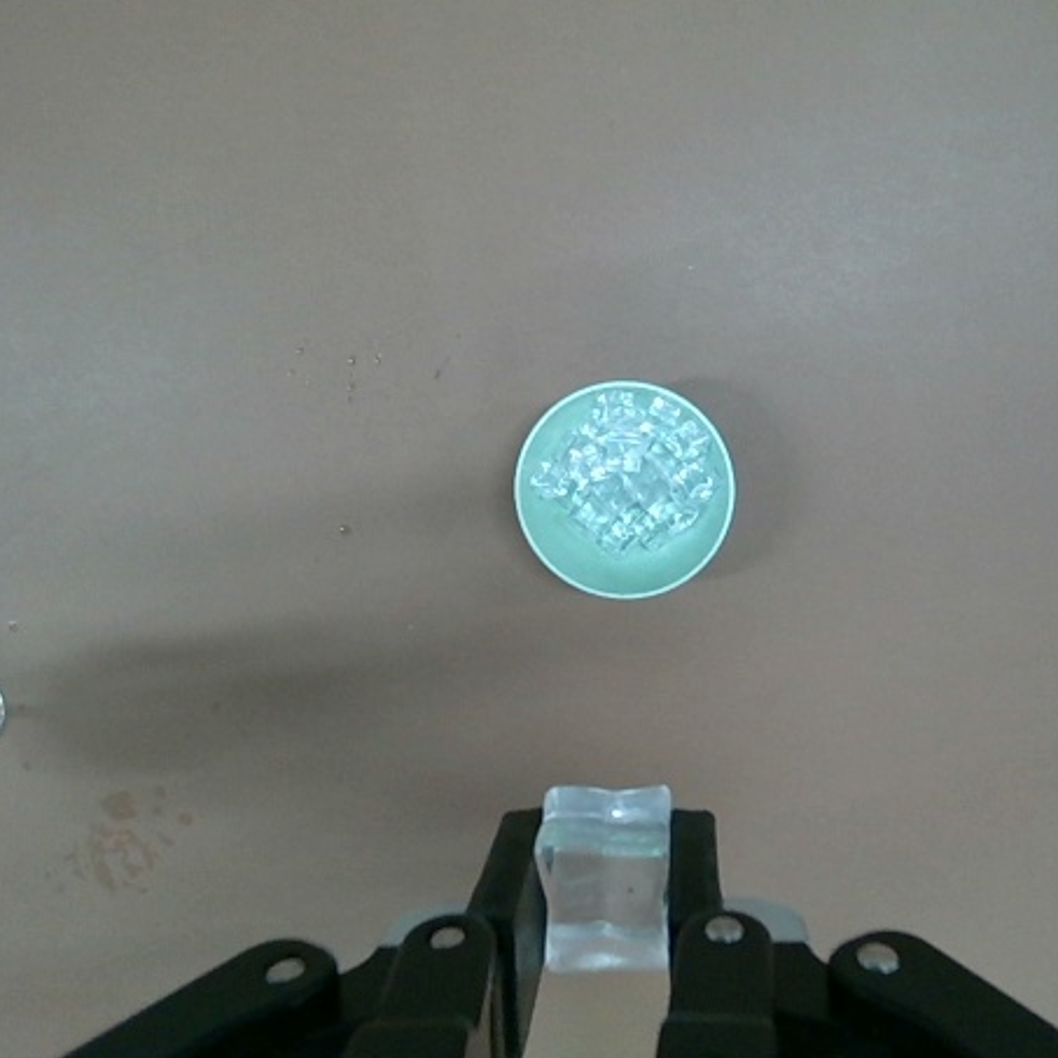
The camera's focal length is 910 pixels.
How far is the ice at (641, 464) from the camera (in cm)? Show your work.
Physical size ≈ 9.8 cm
Edges: (583, 531), (683, 416)
Size in the image = √((683 − 583)² + (531 − 416)²) = 152 px
Depth = focal length × physical size / size in the image = 910 × 9.8 / 152 = 58.7 cm
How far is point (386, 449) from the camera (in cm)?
60.2
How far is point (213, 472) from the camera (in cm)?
60.9
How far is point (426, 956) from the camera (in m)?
0.112
